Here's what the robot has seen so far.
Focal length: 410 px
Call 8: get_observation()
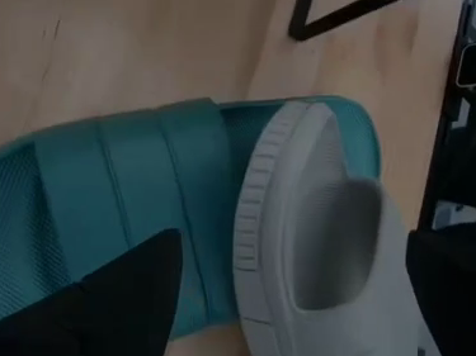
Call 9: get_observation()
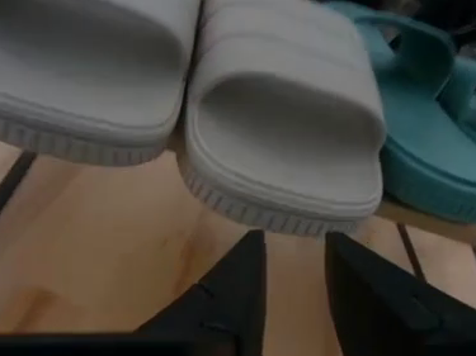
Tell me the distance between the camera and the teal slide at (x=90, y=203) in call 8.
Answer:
16.0 centimeters.
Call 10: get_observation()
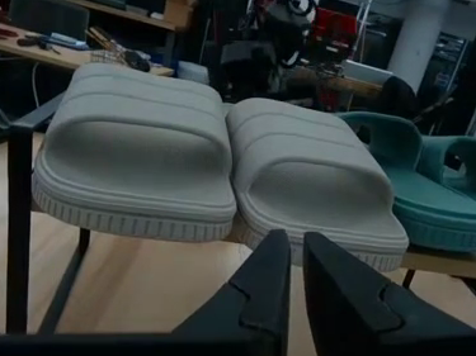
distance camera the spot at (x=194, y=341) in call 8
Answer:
Close to 23.9 centimeters.
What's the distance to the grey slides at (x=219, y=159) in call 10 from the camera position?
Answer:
It's 22.5 centimeters away.
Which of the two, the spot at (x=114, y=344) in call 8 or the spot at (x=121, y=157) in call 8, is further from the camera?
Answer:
The farther one is the spot at (x=121, y=157) in call 8.
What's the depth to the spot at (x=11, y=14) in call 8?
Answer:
Approximately 19.0 centimeters.
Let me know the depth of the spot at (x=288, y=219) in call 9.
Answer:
About 17.2 centimeters.
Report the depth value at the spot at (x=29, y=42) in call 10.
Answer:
It's about 222.1 centimeters away.
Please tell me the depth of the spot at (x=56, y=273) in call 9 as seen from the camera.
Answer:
The depth is 29.0 centimeters.
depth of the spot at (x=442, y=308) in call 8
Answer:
Maybe 8.7 centimeters.
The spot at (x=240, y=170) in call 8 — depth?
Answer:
I'd say 18.0 centimeters.
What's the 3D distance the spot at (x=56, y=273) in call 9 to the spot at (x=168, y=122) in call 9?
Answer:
roughly 17.9 centimeters
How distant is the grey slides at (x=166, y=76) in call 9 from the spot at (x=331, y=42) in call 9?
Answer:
Around 9.0 centimeters, point to point.
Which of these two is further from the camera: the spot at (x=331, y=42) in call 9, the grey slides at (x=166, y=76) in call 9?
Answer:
My answer is the spot at (x=331, y=42) in call 9.
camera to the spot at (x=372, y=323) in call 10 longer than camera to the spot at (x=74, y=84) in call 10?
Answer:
No.
